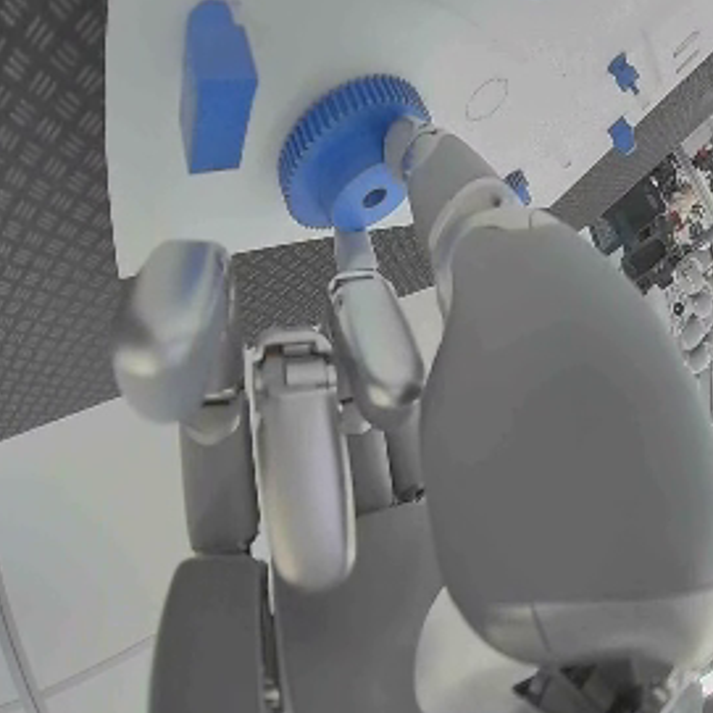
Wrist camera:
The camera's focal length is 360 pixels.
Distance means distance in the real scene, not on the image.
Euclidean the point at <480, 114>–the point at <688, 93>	13.7 inches.
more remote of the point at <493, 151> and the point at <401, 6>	The point at <493, 151>.
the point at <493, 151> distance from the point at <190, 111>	6.8 inches.
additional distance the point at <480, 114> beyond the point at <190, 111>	3.1 inches.
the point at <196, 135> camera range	2.6 inches.
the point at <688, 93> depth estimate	9.0 inches.
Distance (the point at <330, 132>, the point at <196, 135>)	2.2 inches.
